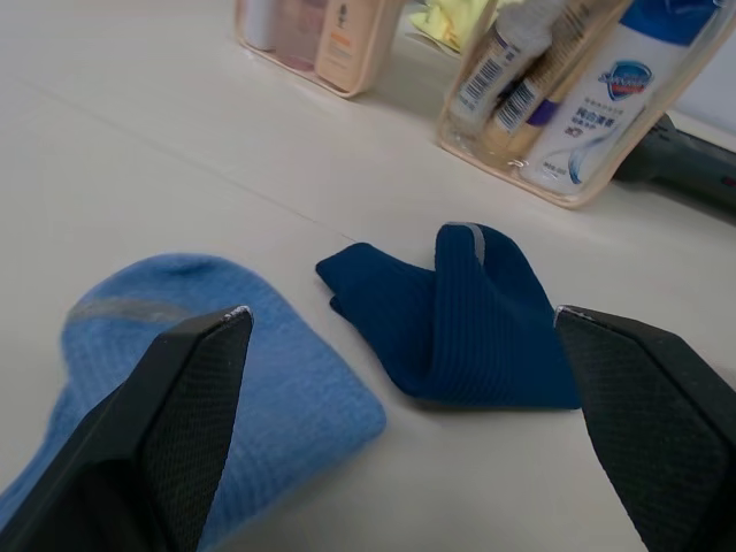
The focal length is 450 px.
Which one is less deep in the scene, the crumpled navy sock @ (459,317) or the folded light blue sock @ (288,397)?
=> the folded light blue sock
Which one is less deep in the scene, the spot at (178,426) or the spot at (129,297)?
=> the spot at (178,426)
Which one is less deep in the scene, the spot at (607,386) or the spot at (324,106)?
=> the spot at (607,386)
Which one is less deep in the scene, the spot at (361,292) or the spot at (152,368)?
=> the spot at (152,368)
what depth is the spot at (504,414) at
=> 17.5 cm
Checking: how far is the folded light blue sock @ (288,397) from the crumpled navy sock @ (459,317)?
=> 7.3 cm
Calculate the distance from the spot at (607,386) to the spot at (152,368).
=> 7.9 cm
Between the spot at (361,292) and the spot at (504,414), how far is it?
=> 7.4 cm
